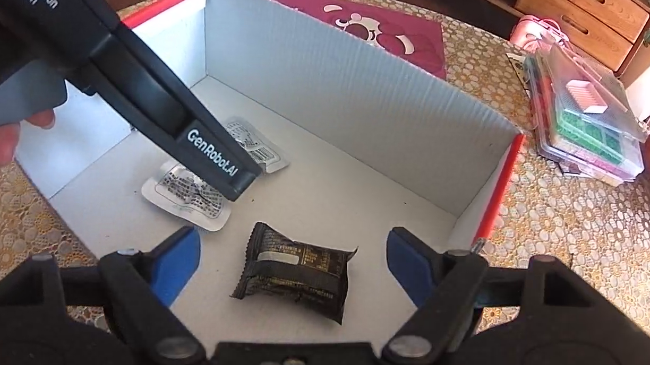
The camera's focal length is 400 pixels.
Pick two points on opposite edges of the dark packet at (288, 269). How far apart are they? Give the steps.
Actual span ~ 6.8 cm
Opposite edges: (246, 259), (347, 285)
Span in the image = sqrt((347 - 246)**2 + (285 - 259)**2) = 104 px
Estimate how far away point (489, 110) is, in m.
0.232
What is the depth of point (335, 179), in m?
0.319
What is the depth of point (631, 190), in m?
0.350
